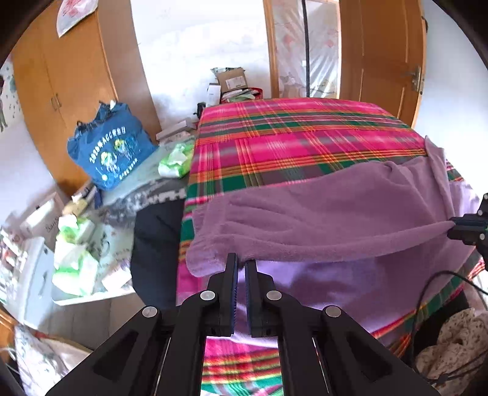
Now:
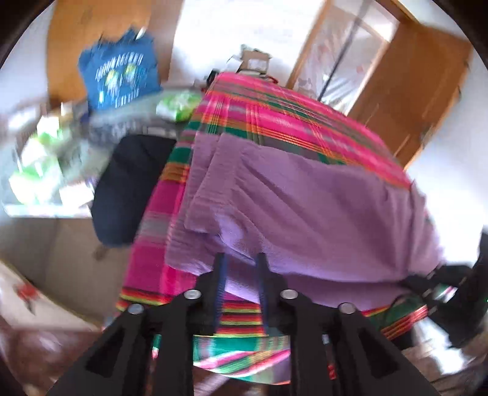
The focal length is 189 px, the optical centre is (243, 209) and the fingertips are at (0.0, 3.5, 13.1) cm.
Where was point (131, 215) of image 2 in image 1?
[169, 283]
